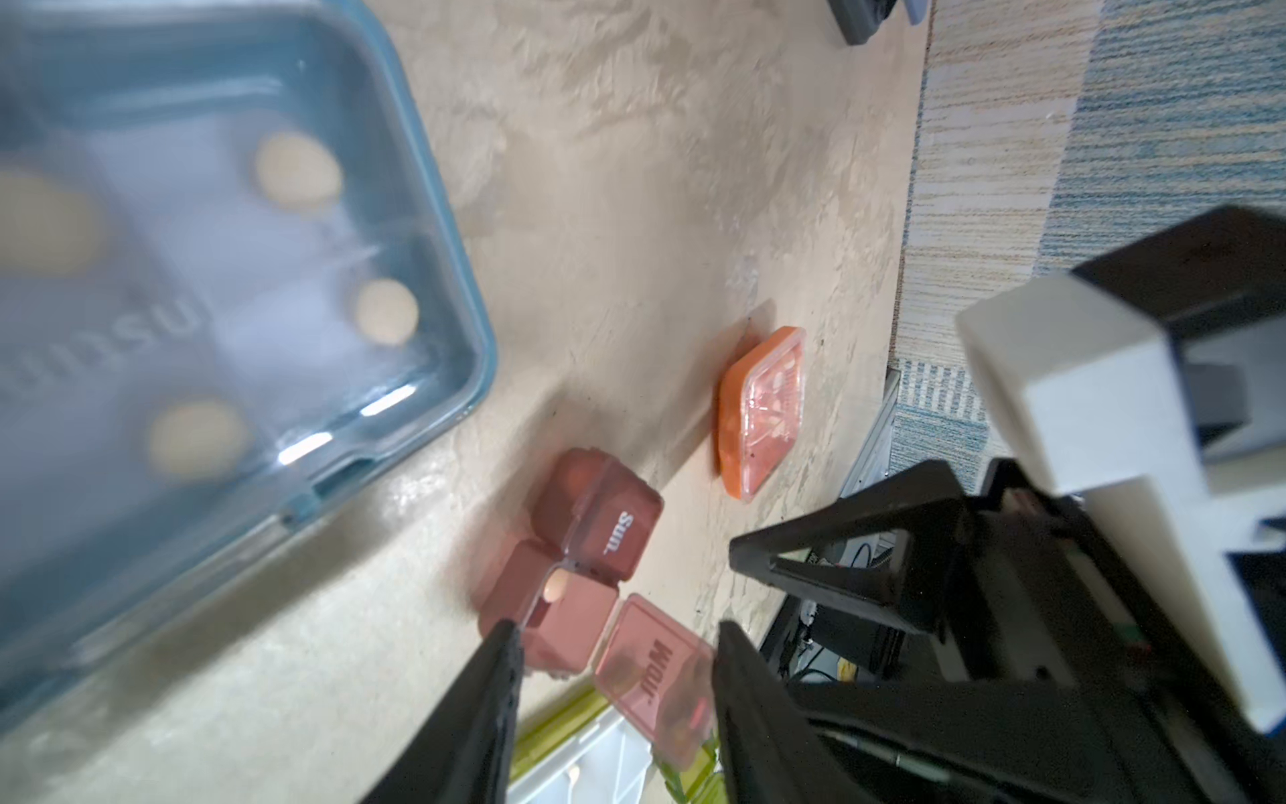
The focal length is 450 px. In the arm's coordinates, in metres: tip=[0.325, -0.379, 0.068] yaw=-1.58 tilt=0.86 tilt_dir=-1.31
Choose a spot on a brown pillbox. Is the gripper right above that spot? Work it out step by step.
Brown pillbox: at (591, 530)
Where the gripper would land: (531, 579)
Error right in the picture ≈ 0.018 m
Error up in the picture ≈ 0.006 m
Picture right, in the arm's axes = (cos(yaw), sin(yaw)) = (cos(-1.58), sin(-1.58)) = (-0.009, -1.000)
Picture up, in the arm's axes = (-sin(yaw), cos(yaw)) = (1.000, -0.009)
Move = error right * picture right + error up * picture up = 0.018 * (-0.009, -1.000) + 0.006 * (1.000, -0.009) = (0.006, -0.018) m
New position = tip + move = (0.325, -0.379) + (0.006, -0.018) = (0.331, -0.397) m
Distance to move = sqrt(0.006^2 + (-0.018)^2) = 0.019 m
Lined up (within 0.02 m)? 0.019 < 0.02, so yes
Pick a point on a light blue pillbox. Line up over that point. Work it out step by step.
Light blue pillbox: at (208, 279)
Where the gripper would land: (531, 579)
Error right in the picture ≈ -0.049 m
Error up in the picture ≈ 0.072 m
Picture right, in the arm's axes = (cos(yaw), sin(yaw)) = (cos(-1.58), sin(-1.58)) = (-0.009, -1.000)
Picture up, in the arm's axes = (-sin(yaw), cos(yaw)) = (1.000, -0.009)
Move = error right * picture right + error up * picture up = -0.049 * (-0.009, -1.000) + 0.072 * (1.000, -0.009) = (0.072, 0.048) m
New position = tip + move = (0.325, -0.379) + (0.072, 0.048) = (0.397, -0.331) m
Distance to move = sqrt(0.072^2 + 0.048^2) = 0.087 m
Lined up before moving (within 0.02 m)? 0.087 >= 0.02, so no
